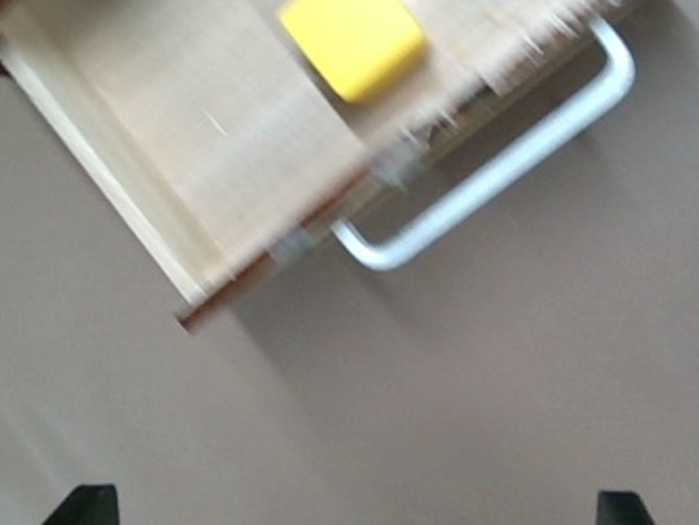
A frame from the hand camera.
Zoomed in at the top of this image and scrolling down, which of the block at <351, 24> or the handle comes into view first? the block
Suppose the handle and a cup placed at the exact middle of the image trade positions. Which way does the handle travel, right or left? left
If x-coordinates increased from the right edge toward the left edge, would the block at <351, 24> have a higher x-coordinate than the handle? yes
